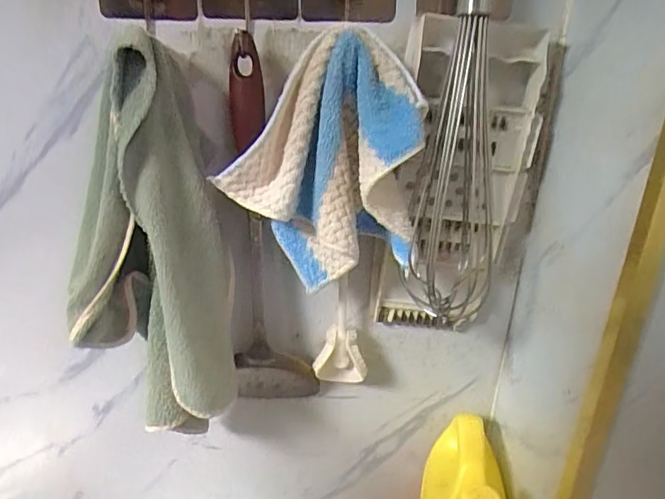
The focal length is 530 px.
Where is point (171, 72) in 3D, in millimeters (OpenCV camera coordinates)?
(-114, -125, 373)

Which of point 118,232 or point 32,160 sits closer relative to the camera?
point 118,232

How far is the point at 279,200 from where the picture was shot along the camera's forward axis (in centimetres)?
37.8

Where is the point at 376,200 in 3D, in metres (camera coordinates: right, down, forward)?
(0.030, -0.034, 0.361)

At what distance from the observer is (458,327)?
0.489m

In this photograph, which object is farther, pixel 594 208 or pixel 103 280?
pixel 103 280

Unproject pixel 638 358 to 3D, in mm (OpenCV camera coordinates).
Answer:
(187, 66, 323)

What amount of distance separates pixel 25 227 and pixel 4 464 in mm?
268

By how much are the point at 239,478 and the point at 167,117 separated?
0.410 metres

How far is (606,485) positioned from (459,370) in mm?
166

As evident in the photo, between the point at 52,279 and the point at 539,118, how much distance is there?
49.7cm

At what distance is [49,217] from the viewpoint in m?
0.520

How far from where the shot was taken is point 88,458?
1.888 ft

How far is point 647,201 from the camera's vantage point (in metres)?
0.284

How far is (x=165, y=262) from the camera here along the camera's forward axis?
1.230 feet

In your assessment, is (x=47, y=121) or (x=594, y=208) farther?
(x=47, y=121)

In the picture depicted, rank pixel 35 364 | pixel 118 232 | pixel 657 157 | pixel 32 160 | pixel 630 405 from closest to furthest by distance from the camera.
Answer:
pixel 657 157
pixel 630 405
pixel 118 232
pixel 32 160
pixel 35 364

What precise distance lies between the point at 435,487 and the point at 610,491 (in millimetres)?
153

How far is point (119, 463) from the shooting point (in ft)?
1.899

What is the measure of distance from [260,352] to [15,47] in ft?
0.986

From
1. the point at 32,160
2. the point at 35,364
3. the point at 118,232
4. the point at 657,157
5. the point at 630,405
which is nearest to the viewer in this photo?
the point at 657,157

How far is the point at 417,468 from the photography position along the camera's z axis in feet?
1.887

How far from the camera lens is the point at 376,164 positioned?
34.5 centimetres
